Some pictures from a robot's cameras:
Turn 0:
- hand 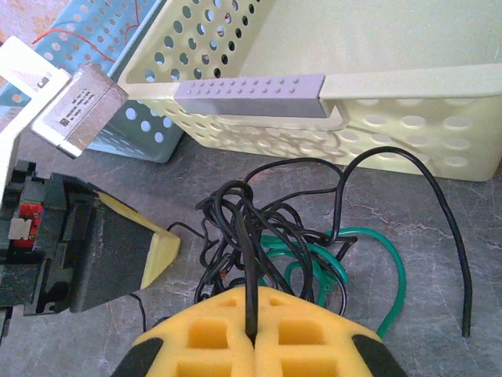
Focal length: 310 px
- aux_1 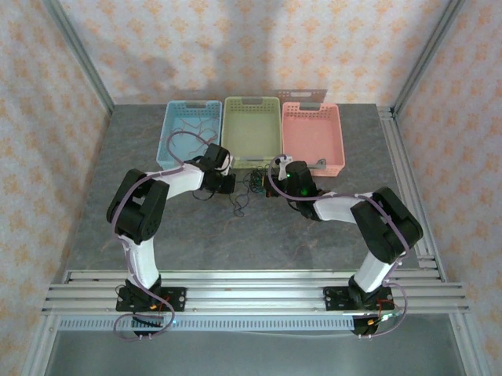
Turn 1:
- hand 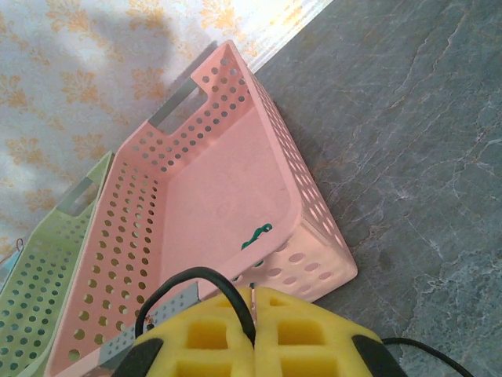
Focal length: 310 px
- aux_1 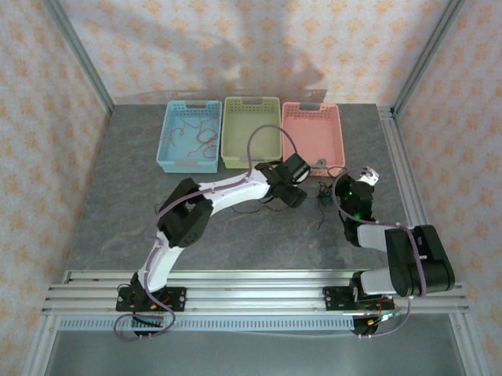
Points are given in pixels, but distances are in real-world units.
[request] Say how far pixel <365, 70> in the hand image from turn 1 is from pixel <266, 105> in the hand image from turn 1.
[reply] 114 mm
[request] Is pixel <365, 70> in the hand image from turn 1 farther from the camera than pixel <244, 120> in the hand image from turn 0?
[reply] yes
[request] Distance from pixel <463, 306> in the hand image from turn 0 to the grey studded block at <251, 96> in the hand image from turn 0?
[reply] 125 mm
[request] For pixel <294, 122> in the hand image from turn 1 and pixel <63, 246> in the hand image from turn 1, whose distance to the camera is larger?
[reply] pixel <63, 246> in the hand image from turn 1
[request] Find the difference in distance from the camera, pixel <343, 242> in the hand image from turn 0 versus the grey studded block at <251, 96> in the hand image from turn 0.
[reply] 37 mm
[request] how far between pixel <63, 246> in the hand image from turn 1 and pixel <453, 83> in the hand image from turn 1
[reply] 562 mm
